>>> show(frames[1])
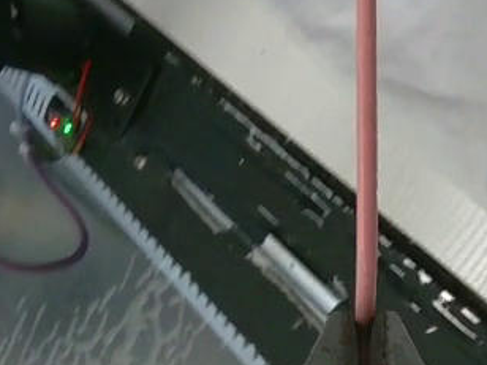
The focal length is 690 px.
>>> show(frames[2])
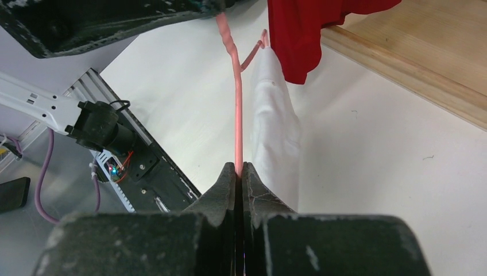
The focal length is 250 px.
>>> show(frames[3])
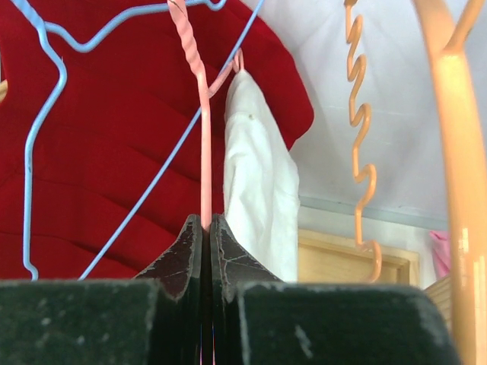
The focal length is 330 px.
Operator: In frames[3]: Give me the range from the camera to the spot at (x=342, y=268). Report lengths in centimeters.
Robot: 58.1
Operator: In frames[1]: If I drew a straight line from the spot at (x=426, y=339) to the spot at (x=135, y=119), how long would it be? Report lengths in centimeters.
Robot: 28.5
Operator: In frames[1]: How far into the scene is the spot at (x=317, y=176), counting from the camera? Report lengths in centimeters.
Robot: 42.3
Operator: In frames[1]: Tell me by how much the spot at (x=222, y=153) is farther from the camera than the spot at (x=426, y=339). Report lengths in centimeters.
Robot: 11.9
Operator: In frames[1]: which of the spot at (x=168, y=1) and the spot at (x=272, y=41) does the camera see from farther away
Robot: spot at (x=168, y=1)
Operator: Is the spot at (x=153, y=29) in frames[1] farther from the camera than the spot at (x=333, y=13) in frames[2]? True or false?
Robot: true
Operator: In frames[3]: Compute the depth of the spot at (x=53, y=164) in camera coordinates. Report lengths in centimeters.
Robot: 21.3
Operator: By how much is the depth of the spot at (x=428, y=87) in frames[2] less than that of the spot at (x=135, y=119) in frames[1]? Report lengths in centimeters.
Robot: 13.8
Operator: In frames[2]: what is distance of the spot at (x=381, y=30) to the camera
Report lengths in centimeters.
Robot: 49.2
